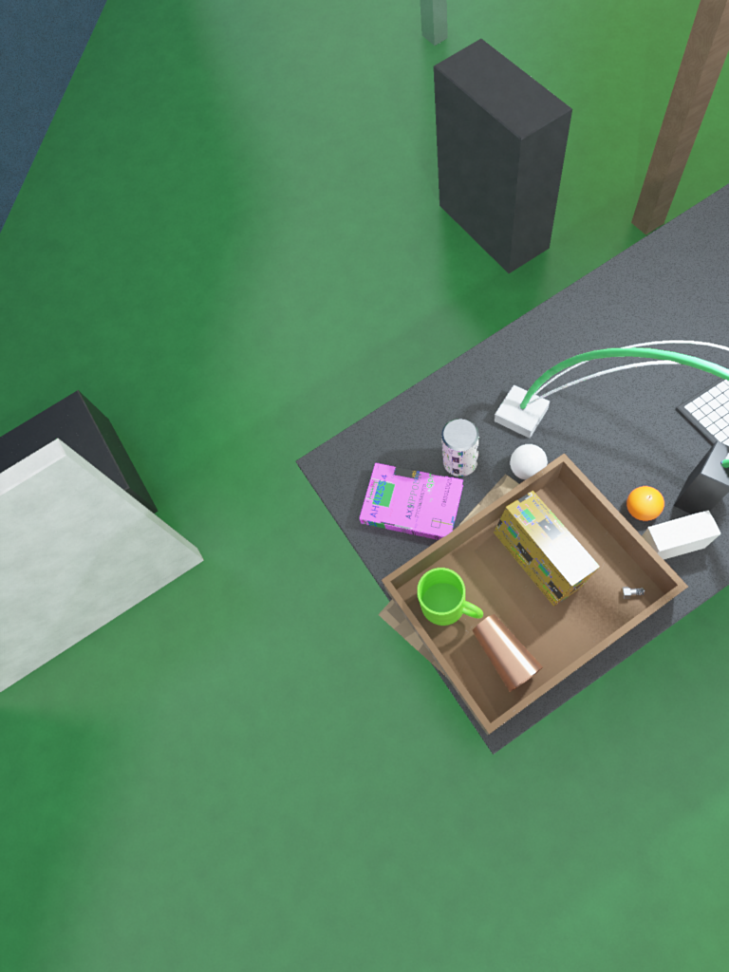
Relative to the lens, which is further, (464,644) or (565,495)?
(565,495)

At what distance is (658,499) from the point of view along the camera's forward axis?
1.13 meters

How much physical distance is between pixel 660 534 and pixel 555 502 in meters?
0.19

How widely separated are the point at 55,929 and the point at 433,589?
64.89 inches

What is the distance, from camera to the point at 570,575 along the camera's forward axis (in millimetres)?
1043

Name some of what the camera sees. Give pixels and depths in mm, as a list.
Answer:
- mug [444,597]: 1162 mm
- can [459,446]: 1146 mm

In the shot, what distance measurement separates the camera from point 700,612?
76.85 inches

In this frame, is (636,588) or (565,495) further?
(565,495)

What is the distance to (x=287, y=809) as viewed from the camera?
1.90 meters

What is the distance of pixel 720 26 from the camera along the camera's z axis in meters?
1.80

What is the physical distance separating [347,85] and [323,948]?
3437 millimetres

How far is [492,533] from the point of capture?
1199 mm

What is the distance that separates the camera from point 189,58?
3341mm

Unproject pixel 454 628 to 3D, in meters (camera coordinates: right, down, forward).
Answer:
(0.159, 0.252, 1.142)

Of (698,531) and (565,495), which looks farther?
(565,495)

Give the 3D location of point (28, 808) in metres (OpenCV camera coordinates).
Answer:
(-1.046, 1.002, 2.009)

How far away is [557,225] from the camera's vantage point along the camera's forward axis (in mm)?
2591

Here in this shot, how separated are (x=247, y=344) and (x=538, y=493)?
1.68 metres
